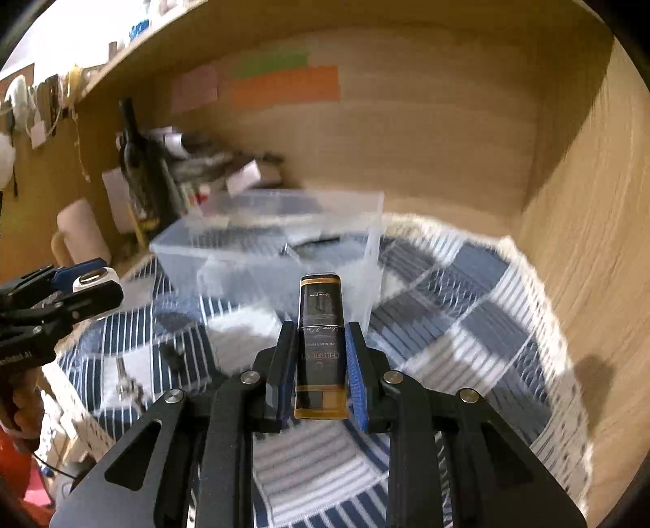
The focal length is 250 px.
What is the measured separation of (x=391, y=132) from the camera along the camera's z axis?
32.7cm

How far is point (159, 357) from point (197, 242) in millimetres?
180

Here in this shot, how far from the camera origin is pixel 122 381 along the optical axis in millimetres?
183

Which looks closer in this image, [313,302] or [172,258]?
[313,302]

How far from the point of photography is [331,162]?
39.1cm

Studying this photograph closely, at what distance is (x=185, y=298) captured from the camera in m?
0.280

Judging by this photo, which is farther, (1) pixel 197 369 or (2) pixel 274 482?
(1) pixel 197 369

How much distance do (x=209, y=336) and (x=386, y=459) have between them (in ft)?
0.657

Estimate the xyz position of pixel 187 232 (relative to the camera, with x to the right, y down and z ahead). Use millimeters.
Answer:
(-181, -51, 308)

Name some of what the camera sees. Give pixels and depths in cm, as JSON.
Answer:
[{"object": "bin", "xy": [267, 243], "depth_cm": 36.7}, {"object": "lighter", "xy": [319, 345], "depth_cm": 11.2}]

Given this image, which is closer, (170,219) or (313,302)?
(313,302)

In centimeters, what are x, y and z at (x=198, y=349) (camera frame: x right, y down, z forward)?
(-12.2, 8.0, 22.3)

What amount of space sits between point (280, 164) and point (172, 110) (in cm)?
30.7

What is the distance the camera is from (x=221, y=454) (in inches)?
1.78

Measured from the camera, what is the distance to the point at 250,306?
0.266m

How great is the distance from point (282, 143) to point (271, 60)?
0.521 feet

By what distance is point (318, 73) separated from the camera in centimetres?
30.1

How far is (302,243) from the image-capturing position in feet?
1.176
